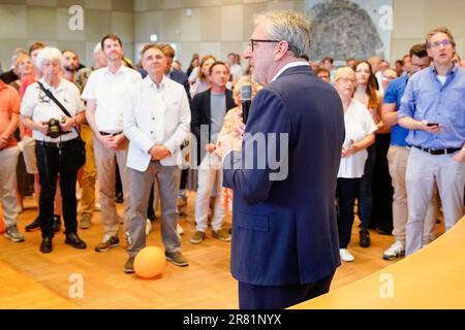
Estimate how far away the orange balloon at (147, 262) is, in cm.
410.2
